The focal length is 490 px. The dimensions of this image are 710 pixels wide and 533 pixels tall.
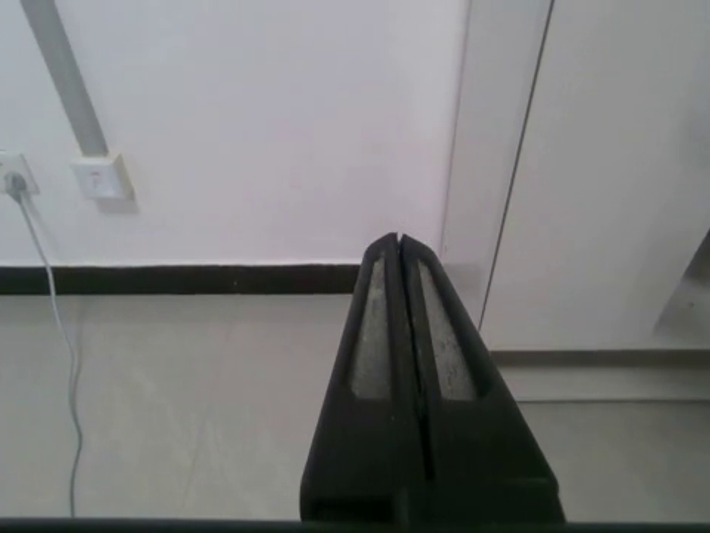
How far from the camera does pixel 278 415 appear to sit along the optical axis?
2.067 feet

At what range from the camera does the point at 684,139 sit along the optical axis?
1.318 feet

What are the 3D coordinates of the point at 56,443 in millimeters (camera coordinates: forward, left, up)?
(602, 379, -225)

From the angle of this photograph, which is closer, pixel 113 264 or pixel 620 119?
pixel 620 119

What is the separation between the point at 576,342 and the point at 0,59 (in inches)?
29.75

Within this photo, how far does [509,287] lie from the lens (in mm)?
501

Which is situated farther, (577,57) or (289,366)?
(289,366)

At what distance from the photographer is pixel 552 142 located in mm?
398

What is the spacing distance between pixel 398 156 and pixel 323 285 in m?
0.239

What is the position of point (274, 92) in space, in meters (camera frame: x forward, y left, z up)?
(0.591, 0.100, 0.214)

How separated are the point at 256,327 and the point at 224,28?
1.336 feet

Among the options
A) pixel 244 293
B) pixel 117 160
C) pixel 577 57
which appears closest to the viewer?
pixel 577 57

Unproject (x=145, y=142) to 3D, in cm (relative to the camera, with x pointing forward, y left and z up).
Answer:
(62.5, 27.4, 16.1)

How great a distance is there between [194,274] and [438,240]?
1.240 feet

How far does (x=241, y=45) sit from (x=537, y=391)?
0.574 m

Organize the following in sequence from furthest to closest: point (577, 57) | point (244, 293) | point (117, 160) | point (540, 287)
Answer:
point (244, 293) → point (117, 160) → point (540, 287) → point (577, 57)

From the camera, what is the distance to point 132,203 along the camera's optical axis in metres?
0.678

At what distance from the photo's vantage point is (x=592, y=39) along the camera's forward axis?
34.8 cm

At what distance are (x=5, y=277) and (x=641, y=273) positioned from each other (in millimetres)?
881

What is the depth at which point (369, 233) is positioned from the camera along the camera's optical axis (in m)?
0.717

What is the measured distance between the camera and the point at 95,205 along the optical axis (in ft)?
2.226

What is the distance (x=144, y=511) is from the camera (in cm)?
54.0

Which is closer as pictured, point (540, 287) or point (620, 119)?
point (620, 119)
